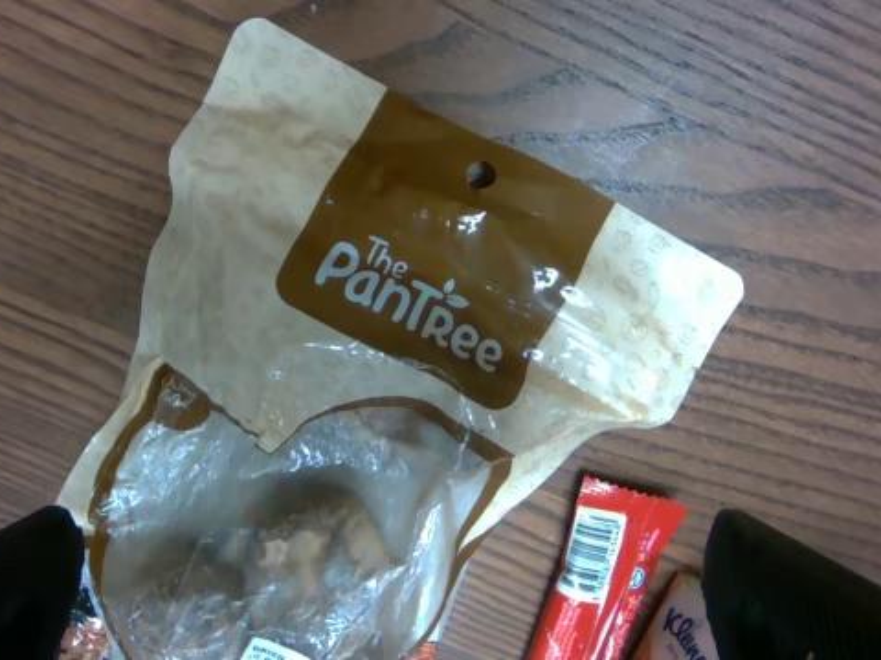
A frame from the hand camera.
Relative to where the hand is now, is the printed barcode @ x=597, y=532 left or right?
The printed barcode @ x=597, y=532? right.

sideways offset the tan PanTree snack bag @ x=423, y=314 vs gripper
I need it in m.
0.011 m to the right or so.

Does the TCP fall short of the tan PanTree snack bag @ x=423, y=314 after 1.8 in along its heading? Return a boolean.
True

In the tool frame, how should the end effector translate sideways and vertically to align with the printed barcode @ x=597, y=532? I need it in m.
The gripper should go 0.068 m to the right and 0.069 m down.

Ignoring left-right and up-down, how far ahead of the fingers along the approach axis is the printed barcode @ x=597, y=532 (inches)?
Estimated 2.8 in.

